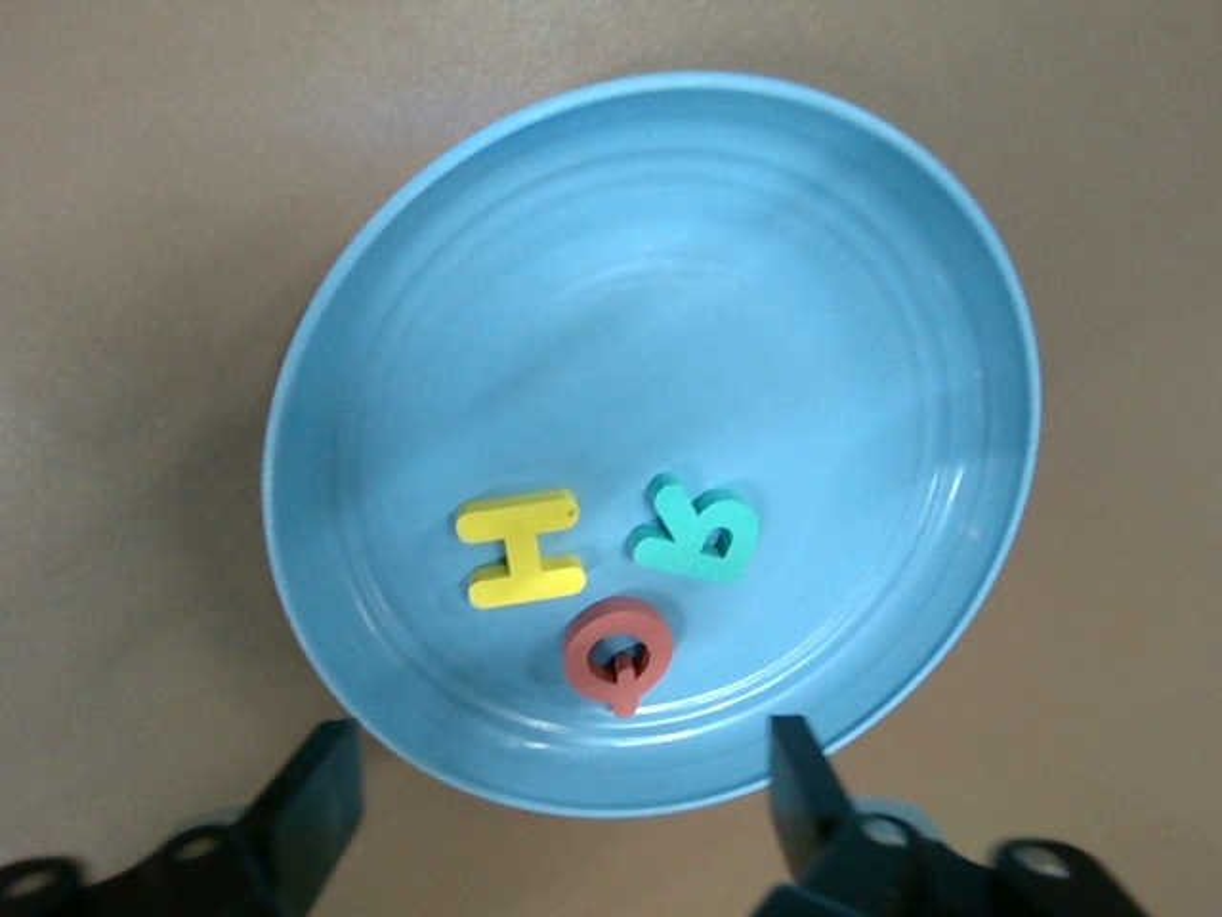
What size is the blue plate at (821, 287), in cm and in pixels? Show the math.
Real size: about 19.3 cm
Edge pixels: (368, 729), (936, 161)
Apparent size = sqrt((936 - 368)^2 + (729 - 161)^2) = 803 px
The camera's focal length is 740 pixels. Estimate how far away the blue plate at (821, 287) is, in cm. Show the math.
Distance from the camera = focal length * real size / apparent size = 740 * 19.3 / 803 = 17.8 cm
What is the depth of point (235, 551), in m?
0.19
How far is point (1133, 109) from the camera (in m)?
0.20
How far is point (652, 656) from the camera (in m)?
0.22
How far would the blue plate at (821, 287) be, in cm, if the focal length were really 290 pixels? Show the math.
Distance from the camera = focal length * real size / apparent size = 290 * 19.3 / 803 = 7.0 cm
